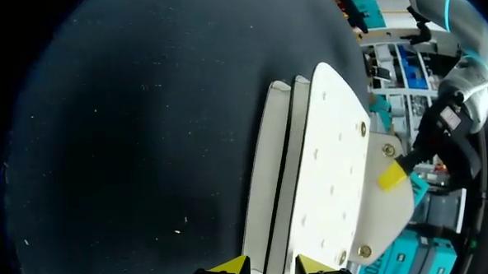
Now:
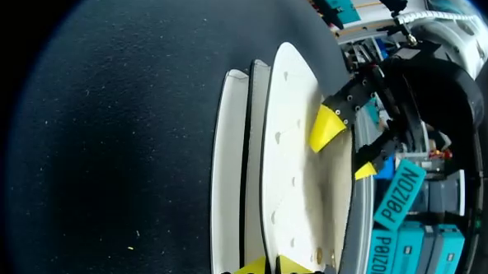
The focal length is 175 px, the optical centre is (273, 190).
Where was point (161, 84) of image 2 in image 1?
[213, 89]
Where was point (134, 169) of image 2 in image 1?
[188, 164]
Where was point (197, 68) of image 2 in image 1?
[243, 77]
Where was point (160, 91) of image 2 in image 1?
[212, 96]
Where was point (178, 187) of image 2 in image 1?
[223, 182]
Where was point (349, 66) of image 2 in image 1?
[369, 69]
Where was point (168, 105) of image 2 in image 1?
[219, 111]
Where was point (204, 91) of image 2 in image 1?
[248, 100]
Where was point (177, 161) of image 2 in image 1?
[224, 161]
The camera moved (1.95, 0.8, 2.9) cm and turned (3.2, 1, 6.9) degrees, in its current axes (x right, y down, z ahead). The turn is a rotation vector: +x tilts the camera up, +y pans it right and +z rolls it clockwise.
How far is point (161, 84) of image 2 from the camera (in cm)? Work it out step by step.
Same point in image 1: (213, 89)
Lens distortion: too large to triangulate
Depth by eye ~ 8.1 cm
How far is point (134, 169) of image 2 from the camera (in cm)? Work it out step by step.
Same point in image 1: (188, 164)
Lens distortion: too large to triangulate
Depth by eye ~ 7.5 cm
